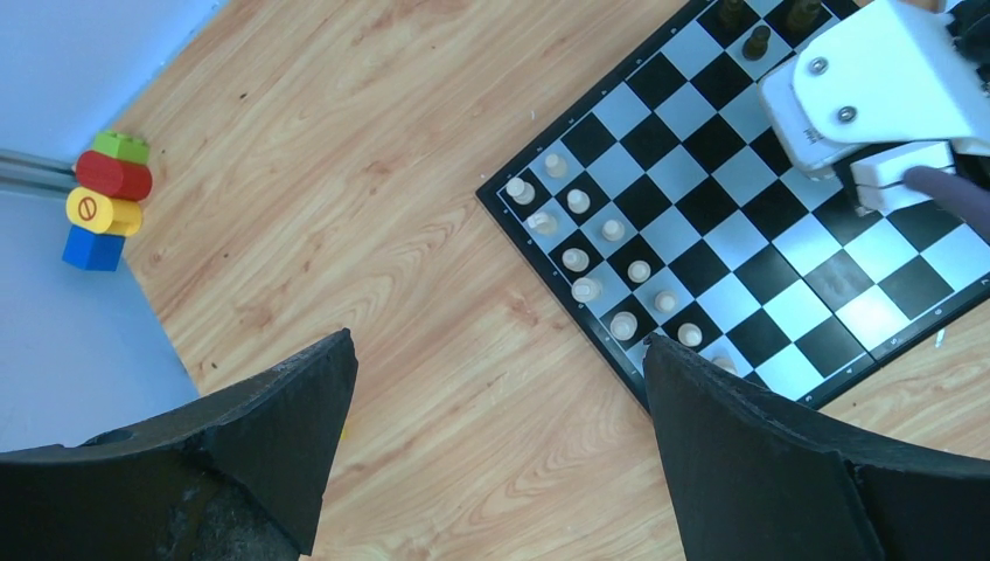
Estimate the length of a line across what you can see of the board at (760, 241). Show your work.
Real size ≈ 28.1 cm
Edge pixels: (634, 51), (854, 384)
Size in the image = √((854 - 634)² + (384 - 51)²) = 399 px
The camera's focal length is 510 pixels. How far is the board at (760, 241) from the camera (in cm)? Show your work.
Distance from the camera = focal length · real size / size in the image = 510 · 28.1 / 399 = 35.9 cm
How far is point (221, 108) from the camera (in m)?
0.496
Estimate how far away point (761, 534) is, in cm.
8.3
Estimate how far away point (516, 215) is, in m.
0.400
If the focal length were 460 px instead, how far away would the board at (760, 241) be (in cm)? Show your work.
Distance from the camera = focal length · real size / size in the image = 460 · 28.1 / 399 = 32.4 cm
